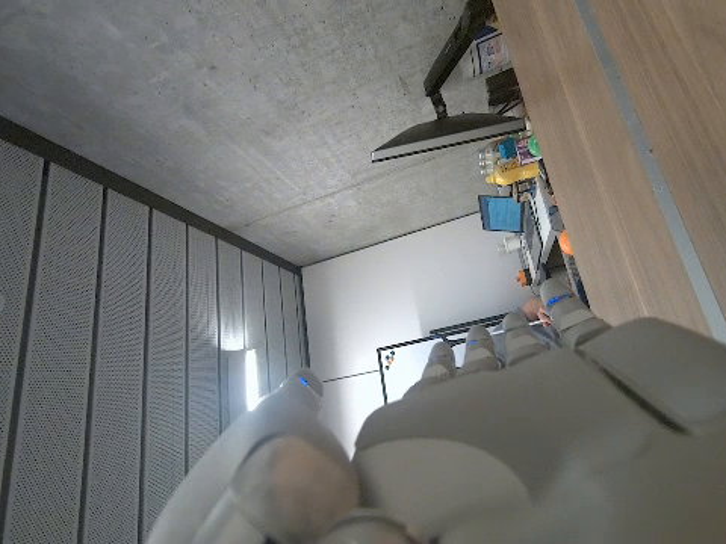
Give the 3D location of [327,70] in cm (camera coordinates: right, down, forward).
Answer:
(-12.0, -65.4, 123.3)

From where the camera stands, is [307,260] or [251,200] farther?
[307,260]

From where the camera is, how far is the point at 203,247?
1914 mm

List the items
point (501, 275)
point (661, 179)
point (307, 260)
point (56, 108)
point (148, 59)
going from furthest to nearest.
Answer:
point (307, 260)
point (501, 275)
point (56, 108)
point (148, 59)
point (661, 179)

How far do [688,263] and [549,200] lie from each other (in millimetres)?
1081

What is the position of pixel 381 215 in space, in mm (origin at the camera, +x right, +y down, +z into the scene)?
(129, -331, 2170)

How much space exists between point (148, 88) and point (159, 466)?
1.319 metres

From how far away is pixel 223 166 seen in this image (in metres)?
1.607

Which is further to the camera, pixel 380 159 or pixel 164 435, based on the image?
pixel 164 435

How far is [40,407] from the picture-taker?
113.1cm

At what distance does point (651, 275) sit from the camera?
0.891 feet

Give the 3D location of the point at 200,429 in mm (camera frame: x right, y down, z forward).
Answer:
(-757, 686, 1603)

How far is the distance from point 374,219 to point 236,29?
1271 millimetres

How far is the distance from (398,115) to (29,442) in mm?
1646

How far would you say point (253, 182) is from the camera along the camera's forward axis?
173.1 centimetres

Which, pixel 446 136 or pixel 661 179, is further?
pixel 446 136

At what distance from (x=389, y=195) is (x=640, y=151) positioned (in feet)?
5.753

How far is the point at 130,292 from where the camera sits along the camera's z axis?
1494 millimetres

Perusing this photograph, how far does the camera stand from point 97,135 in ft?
4.500

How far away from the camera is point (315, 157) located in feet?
5.322

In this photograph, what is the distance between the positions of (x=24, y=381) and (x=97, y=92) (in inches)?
34.96

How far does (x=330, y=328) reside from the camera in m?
2.537

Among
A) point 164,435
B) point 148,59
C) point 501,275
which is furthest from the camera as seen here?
point 501,275
